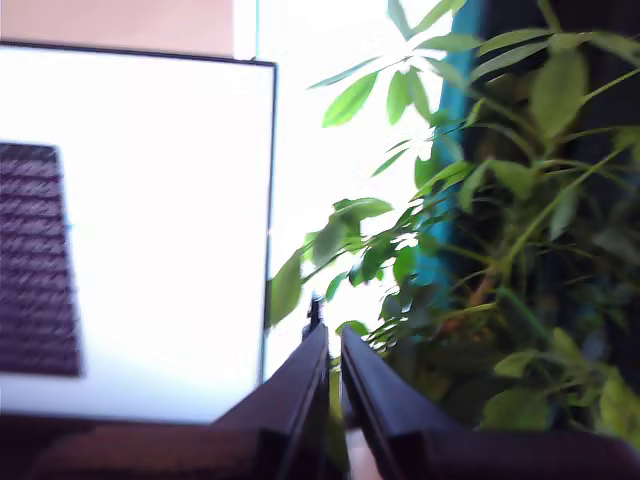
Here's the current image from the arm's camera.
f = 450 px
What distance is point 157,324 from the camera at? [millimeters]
387

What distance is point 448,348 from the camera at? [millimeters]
374

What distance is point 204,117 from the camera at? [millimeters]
330

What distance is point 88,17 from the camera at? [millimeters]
401

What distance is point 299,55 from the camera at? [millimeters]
446

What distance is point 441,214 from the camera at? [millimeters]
441

